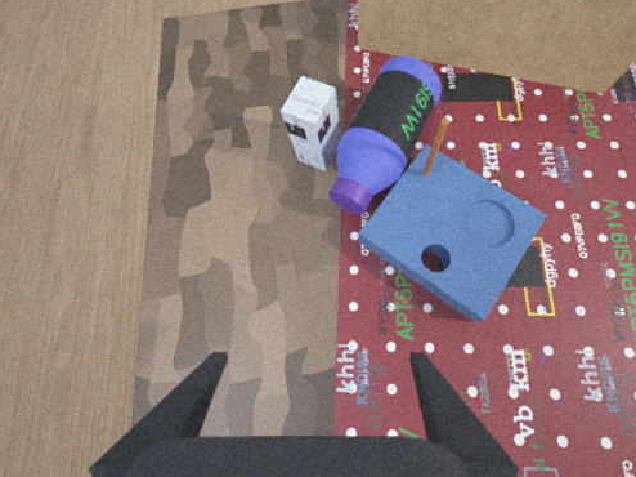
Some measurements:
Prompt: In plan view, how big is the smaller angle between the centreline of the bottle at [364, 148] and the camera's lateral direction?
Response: 62 degrees.

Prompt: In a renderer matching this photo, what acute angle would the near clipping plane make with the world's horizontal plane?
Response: 17 degrees.

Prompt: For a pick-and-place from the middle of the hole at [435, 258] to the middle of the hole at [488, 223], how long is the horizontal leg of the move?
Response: 2 in.

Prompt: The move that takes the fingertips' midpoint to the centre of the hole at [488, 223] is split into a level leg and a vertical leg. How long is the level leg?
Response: 5 in.

